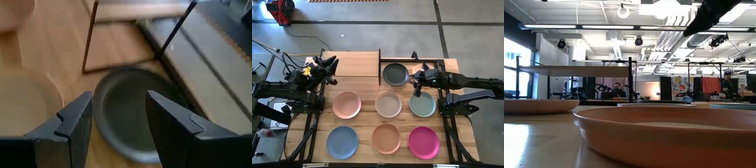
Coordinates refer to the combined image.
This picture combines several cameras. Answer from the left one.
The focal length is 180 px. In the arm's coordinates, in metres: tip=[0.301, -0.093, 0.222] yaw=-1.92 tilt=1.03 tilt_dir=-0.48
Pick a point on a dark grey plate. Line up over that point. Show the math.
Dark grey plate: pixel (136, 112)
Where the gripper would land: (78, 166)
Error right in the picture ≈ 0.109 m
Error up in the picture ≈ 0.102 m
Picture right, in the arm's axes = (cos(yaw), sin(yaw)) = (cos(-1.92), sin(-1.92)) = (-0.342, -0.940)
Picture up, in the arm's axes = (-sin(yaw), cos(yaw)) = (0.940, -0.342)
Move = error right × picture right + error up × picture up = 0.109 × (-0.342, -0.940) + 0.102 × (0.940, -0.342) = (0.059, -0.137) m
Goal = tip + move = (0.301, -0.093) + (0.059, -0.137) = (0.360, -0.230) m
Length of the move = √(0.059² + (-0.137)²) = 0.149 m
Lined up to begin with (within 0.02 m)? 0.149 ≥ 0.02, so no
